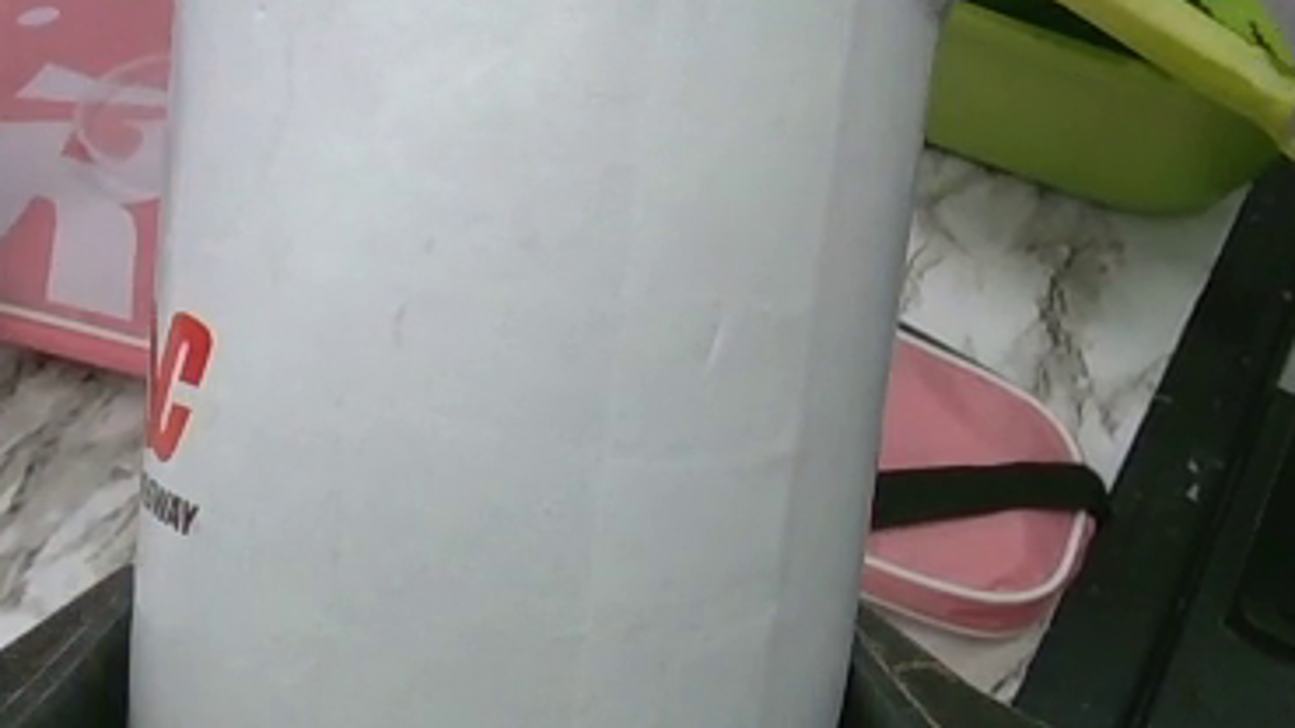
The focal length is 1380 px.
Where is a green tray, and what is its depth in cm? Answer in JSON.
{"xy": [1062, 110], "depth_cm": 50.3}
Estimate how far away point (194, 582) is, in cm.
9.6
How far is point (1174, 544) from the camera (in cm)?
45.0
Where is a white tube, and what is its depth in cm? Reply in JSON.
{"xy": [547, 152], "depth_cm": 8.4}
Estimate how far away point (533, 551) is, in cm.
8.8
